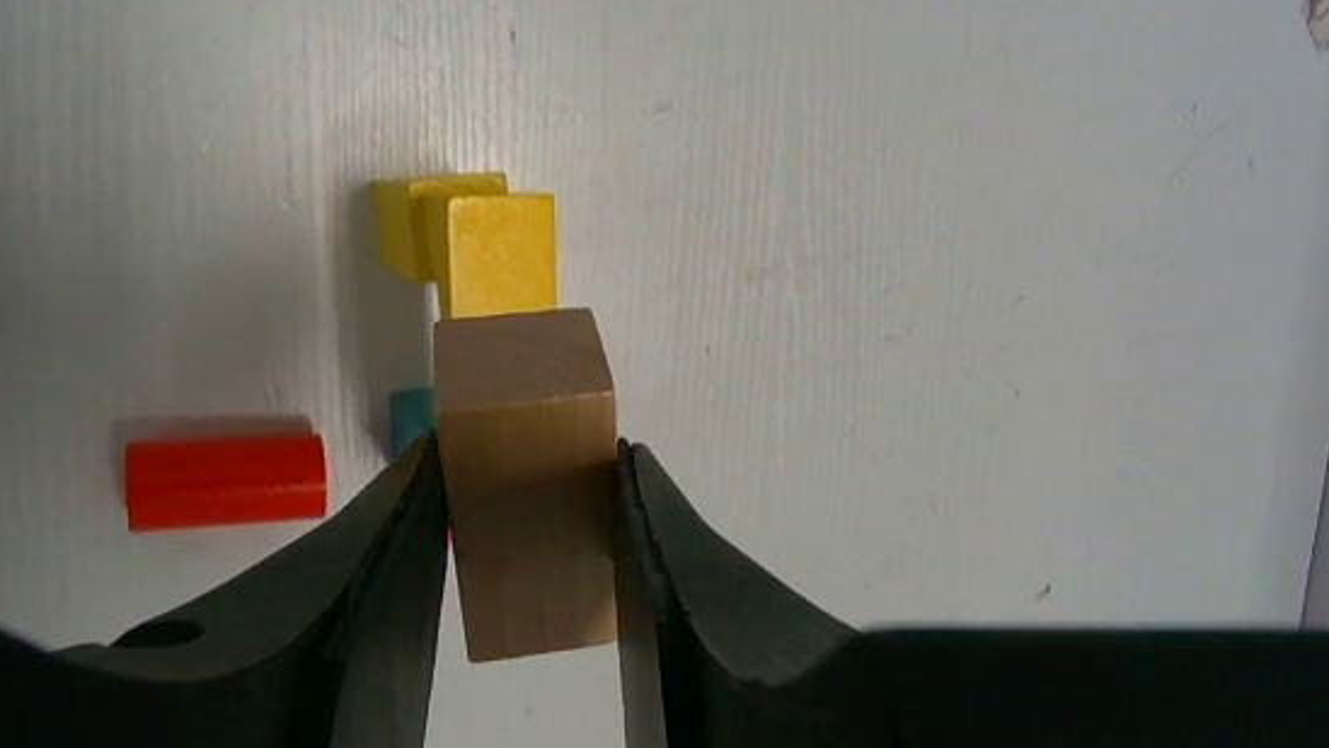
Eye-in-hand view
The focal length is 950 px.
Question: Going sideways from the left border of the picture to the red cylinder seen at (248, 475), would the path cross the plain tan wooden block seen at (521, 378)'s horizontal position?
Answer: No

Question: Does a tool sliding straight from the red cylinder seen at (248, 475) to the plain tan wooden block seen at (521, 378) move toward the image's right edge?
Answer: Yes

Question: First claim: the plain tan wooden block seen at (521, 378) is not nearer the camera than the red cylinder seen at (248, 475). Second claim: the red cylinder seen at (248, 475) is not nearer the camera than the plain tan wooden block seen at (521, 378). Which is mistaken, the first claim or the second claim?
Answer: The first claim

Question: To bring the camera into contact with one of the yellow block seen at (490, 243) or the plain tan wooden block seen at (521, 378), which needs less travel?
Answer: The plain tan wooden block

